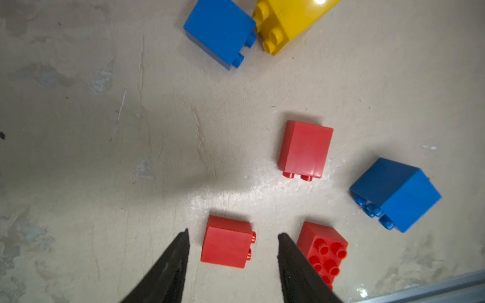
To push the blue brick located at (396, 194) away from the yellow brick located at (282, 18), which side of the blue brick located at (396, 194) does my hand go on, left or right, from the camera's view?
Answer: left
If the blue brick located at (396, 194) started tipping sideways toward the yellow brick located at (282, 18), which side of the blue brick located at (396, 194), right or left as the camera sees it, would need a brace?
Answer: left
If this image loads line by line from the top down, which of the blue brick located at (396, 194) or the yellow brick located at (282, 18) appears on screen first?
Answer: the yellow brick
